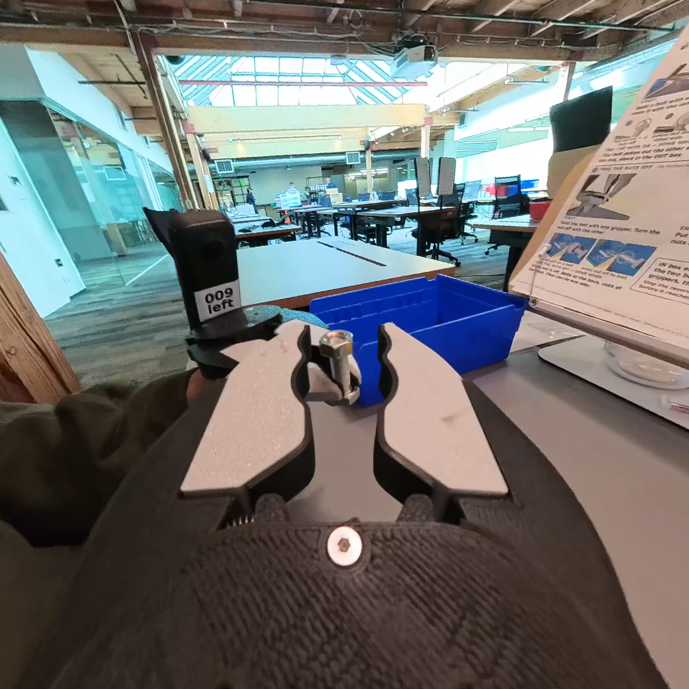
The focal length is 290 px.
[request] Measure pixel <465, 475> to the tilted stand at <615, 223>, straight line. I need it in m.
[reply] 0.459 m
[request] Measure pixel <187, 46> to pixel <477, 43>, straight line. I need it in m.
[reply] 4.394 m
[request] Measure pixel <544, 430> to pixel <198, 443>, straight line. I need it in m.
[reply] 0.384 m
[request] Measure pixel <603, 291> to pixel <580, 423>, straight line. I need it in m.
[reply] 0.161 m
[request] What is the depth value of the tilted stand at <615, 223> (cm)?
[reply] 35.7 cm
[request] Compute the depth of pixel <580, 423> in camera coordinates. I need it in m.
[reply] 0.340 m
